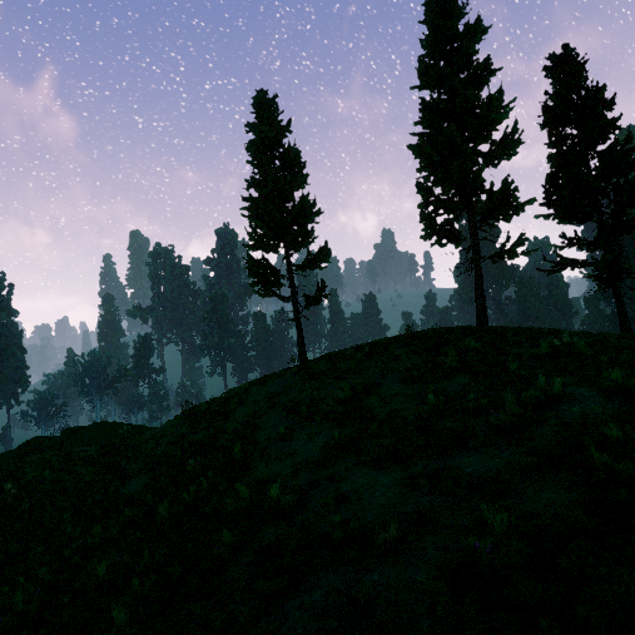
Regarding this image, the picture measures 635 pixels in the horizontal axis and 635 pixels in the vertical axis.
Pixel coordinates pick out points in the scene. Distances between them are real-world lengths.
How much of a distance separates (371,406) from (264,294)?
13.0m

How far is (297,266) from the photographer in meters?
21.6

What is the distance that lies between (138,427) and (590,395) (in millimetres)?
22719

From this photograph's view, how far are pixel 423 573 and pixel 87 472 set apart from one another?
15928 mm

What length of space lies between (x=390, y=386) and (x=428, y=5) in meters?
18.3

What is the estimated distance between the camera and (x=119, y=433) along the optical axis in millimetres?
22324

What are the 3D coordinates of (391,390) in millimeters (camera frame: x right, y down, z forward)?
(2241, 2240, 12403)

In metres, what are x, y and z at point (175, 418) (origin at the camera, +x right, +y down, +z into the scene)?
(-7.35, 5.29, 20.39)

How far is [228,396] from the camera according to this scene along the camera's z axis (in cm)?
1994

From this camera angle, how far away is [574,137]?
22.3 meters

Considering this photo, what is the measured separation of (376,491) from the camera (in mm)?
6161

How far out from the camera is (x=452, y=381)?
11.4 m

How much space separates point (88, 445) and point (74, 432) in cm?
224

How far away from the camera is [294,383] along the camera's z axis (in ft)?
54.2

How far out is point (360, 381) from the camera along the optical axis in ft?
43.5

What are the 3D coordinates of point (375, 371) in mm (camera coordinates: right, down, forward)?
(2006, 1916, 14236)

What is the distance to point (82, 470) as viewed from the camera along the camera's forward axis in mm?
15574
